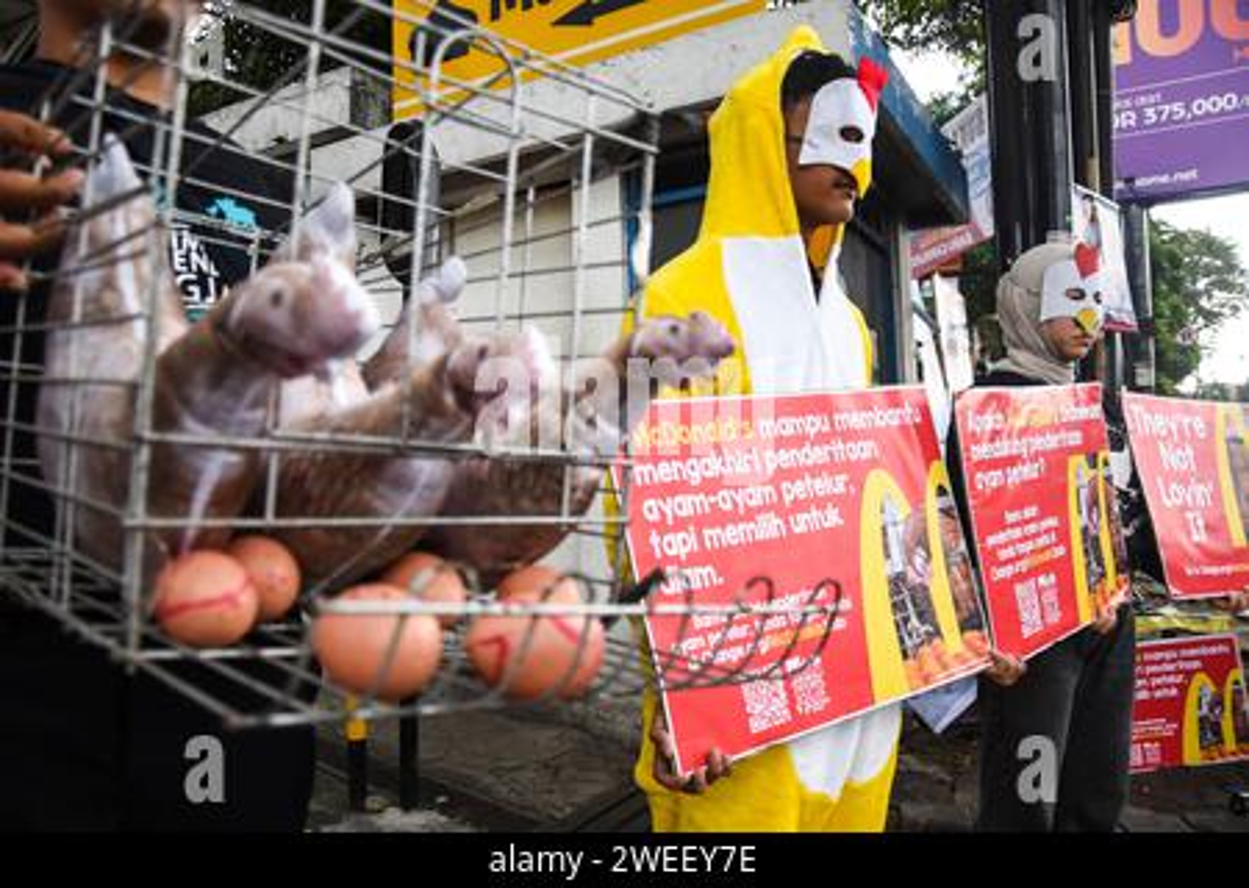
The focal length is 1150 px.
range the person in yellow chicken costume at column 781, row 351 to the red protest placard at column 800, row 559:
0.28 m
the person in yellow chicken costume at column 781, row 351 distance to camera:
1.44 m
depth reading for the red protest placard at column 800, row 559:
1.33 m
